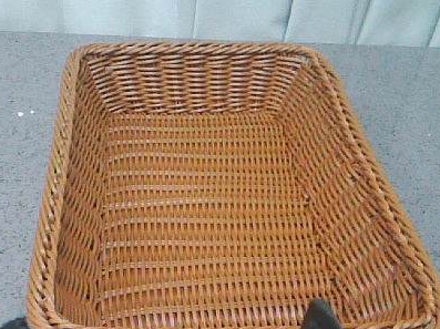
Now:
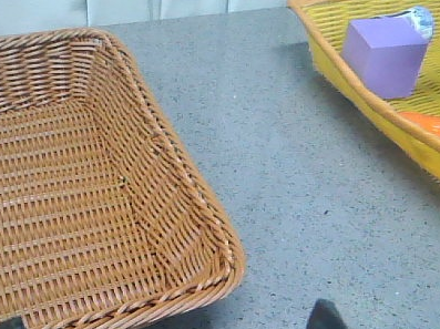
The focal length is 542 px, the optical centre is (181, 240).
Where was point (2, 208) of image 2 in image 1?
[191, 204]
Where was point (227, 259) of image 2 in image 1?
[429, 305]
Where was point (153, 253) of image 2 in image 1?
[332, 278]
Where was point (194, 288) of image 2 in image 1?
[390, 327]
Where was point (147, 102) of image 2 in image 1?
[350, 126]
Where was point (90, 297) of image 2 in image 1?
[265, 308]
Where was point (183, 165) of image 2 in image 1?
[384, 197]
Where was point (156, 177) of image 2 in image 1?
[349, 204]
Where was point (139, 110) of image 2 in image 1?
[340, 133]
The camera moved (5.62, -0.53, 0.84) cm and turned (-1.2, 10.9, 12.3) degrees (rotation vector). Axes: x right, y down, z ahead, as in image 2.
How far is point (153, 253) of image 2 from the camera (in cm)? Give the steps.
Same point in image 1: (332, 278)
Lens distortion: small
With the camera's turn undone = (332, 278) rotated by (1.2, -10.9, -12.3) degrees = (229, 244)
Parallax in x = 229 - 153 = 76 px
Pixels from centre = 229 - 181 = 48 px
Depth = (focal length * move right - pixels from centre * move ahead) / parallax = (542 * 5.62 - 48 * 0.84) / 76 = (3046.04 - 40.32) / 76 = 3005.72 / 76 = 39.5 cm
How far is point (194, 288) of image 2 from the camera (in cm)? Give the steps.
Same point in image 1: (390, 327)
Lens distortion: small
With the camera's turn undone = (390, 327) rotated by (1.2, -10.9, -12.3) degrees = (290, 278)
Parallax in x = 290 - 194 = 96 px
Pixels from centre = 290 - 181 = 109 px
Depth = (focal length * move right - pixels from centre * move ahead) / parallax = (542 * 5.62 - 109 * 0.84) / 96 = (3046.04 - 91.56) / 96 = 2954.48 / 96 = 30.8 cm
